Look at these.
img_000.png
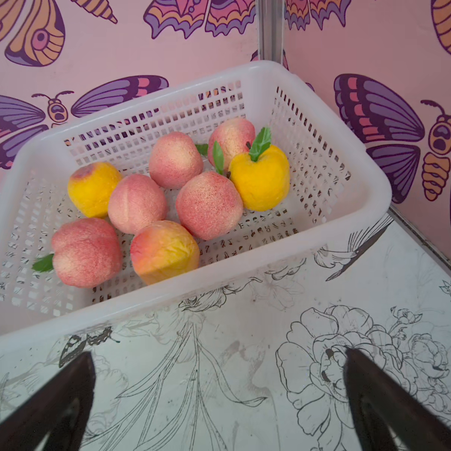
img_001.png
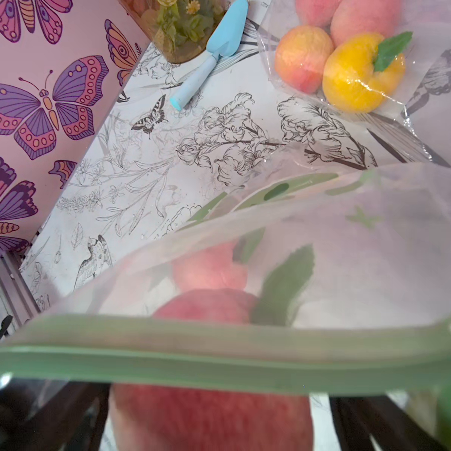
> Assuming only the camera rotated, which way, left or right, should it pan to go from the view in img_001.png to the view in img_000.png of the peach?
right
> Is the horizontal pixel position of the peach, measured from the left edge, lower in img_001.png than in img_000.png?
no
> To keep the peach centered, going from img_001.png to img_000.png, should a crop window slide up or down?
down
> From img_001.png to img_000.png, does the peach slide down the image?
yes
